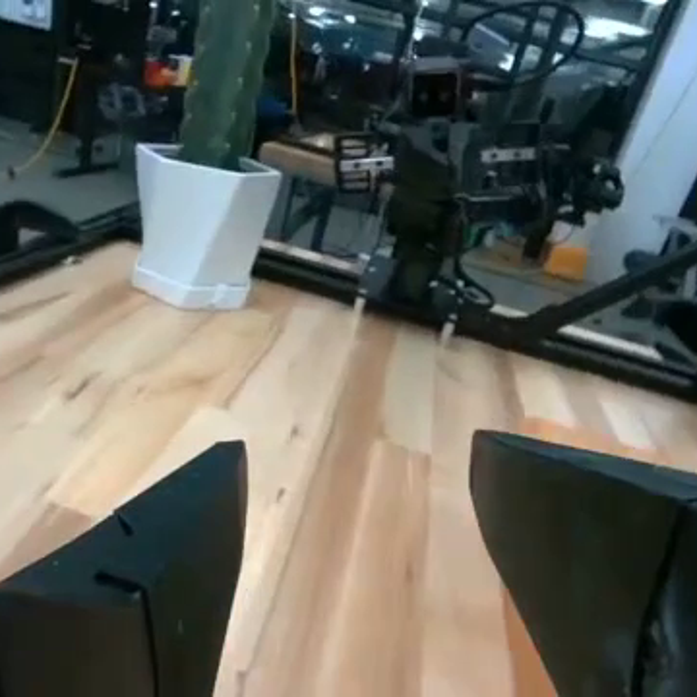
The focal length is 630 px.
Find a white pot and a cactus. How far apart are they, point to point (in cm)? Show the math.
White pot: at (208, 204), depth ~ 60.3 cm
Cactus: at (212, 115), depth ~ 58.8 cm
Difference across the image ~ 8.1 cm
Depth difference = 60.3 - 58.8 = 1.5 cm
Straight-line distance = sqrt(difference across the image**2 + depth difference**2) = sqrt(8.1**2 + 1.5**2) = 8.2 cm
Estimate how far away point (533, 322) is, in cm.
74.0
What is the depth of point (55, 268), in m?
0.686
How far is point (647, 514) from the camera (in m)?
0.066
